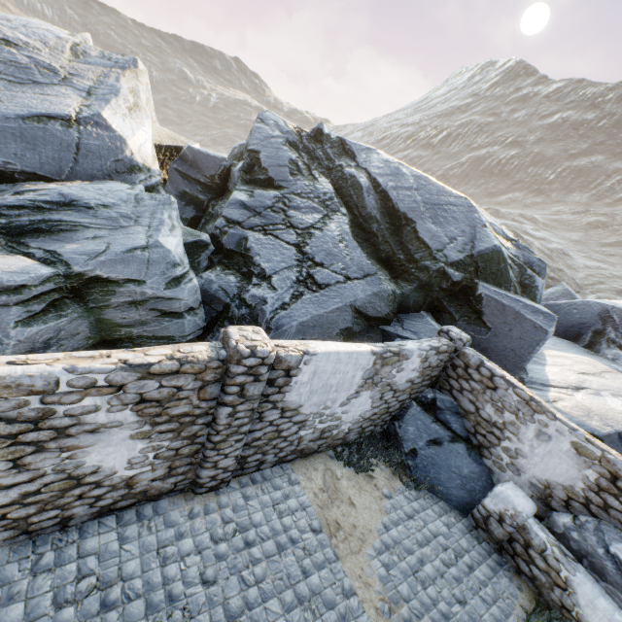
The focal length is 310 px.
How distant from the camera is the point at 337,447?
25.3 ft

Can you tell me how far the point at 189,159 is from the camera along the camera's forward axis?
14062 millimetres

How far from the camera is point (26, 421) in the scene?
3.48 metres

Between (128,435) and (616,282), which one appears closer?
(128,435)

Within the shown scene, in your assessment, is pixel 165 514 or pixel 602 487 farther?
pixel 602 487

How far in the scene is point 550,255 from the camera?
33438 millimetres

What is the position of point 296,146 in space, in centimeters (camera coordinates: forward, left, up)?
(1340, 61, 710)

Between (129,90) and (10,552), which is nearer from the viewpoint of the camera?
(10,552)

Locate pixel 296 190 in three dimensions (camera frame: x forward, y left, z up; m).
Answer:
(11.38, 0.52, 4.43)

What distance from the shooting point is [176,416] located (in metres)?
4.53

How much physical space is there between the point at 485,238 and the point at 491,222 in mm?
1690

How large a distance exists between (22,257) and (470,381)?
34.5 ft

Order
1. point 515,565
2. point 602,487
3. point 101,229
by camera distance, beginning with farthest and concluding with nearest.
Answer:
point 101,229, point 515,565, point 602,487

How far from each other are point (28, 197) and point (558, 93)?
4074 inches

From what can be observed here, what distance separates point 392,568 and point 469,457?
3.37m

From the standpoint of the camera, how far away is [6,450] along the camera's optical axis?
354 centimetres

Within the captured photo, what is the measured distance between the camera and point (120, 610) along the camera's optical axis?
13.0 ft

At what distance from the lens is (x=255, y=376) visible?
4715mm

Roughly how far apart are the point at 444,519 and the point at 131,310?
8.61m

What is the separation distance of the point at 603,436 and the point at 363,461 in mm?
5864

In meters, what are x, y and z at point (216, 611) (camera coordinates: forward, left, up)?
(4.36, 1.33, -4.22)

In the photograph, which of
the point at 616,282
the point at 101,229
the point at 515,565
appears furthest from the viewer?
the point at 616,282

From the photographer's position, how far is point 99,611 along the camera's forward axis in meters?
3.99
